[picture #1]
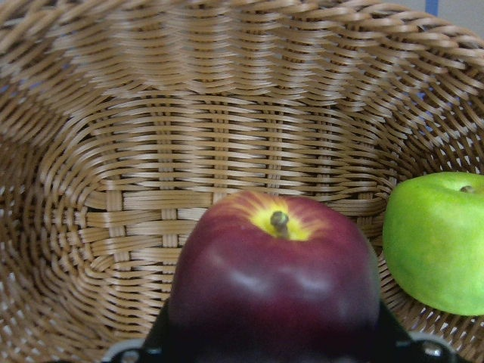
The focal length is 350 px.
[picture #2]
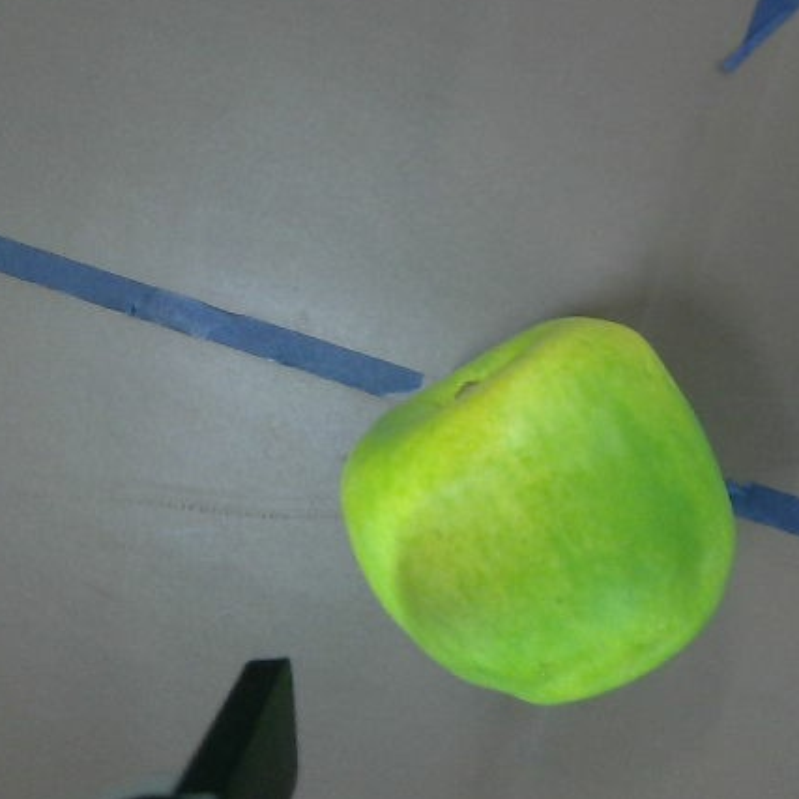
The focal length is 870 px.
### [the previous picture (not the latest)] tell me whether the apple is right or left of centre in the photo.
right

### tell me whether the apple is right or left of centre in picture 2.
right

